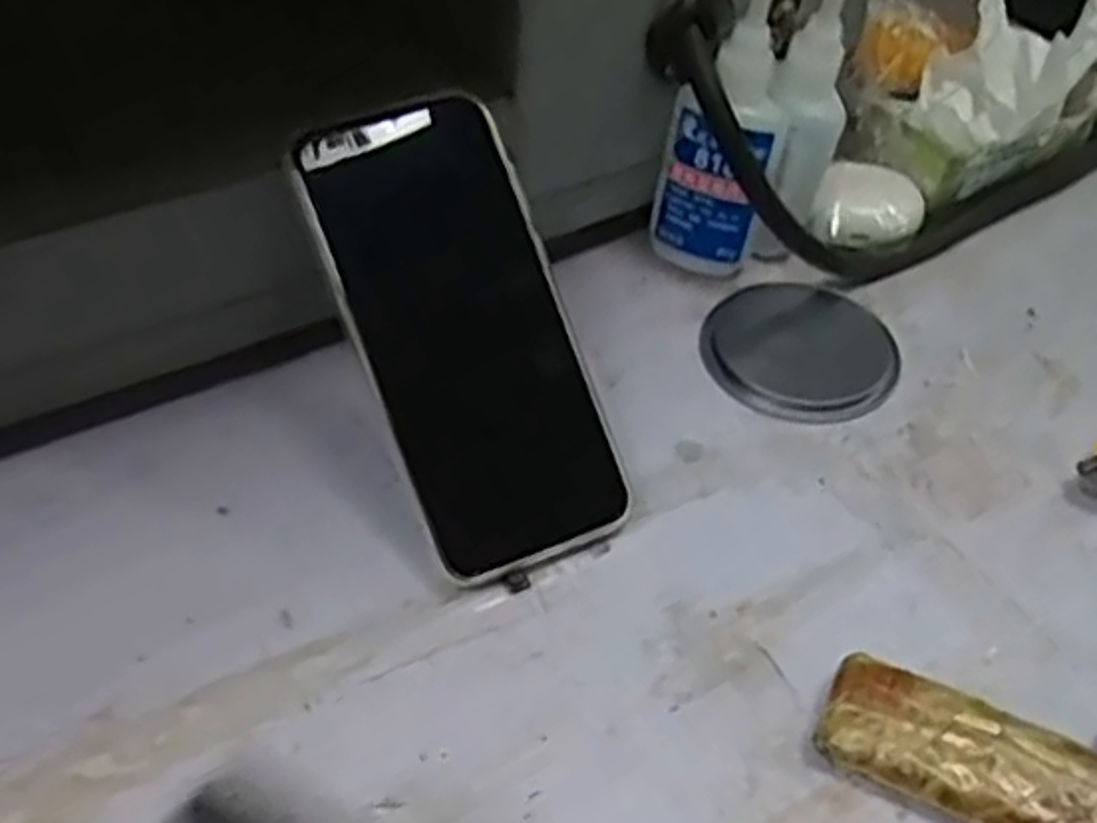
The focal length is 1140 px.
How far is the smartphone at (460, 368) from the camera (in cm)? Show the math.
Opposite edges: (381, 110), (548, 563)
Real size across the view: about 16.6 cm
Apparent size = sqrt((548 - 381)^2 + (563 - 110)^2) = 483 px
Depth = focal length * real size / apparent size = 1140 * 16.6 / 483 = 39.2 cm
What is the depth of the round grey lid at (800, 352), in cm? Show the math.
Opposite edges: (700, 352), (899, 353)
Real size across the view: about 8.4 cm
Apparent size = sqrt((899 - 700)^2 + (353 - 352)^2) = 199 px
Depth = focal length * real size / apparent size = 1140 * 8.4 / 199 = 48.1 cm
